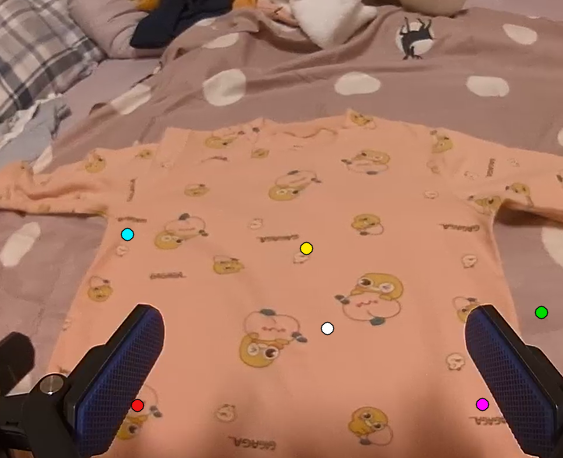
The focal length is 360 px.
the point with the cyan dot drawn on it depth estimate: 32 cm
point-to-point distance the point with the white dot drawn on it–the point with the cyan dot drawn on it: 20 cm
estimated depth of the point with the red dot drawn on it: 21 cm
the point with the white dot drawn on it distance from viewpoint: 23 cm
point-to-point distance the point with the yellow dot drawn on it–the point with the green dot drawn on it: 19 cm
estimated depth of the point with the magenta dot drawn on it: 17 cm
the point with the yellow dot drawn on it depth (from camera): 28 cm
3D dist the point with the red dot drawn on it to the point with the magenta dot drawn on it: 22 cm
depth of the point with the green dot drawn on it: 20 cm
